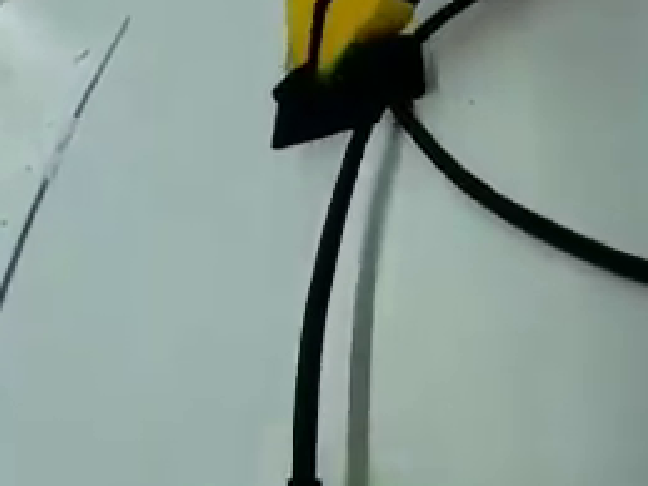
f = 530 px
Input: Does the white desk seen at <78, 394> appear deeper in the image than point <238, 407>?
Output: Yes.
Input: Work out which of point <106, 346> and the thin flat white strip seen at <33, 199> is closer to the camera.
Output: Point <106, 346>.
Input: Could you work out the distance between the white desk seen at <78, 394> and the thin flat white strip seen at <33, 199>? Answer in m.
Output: 0.150 metres.
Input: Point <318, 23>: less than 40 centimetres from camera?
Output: Yes.
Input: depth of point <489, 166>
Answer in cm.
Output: 16.0 centimetres.
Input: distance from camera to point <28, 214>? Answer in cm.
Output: 27.3 centimetres.
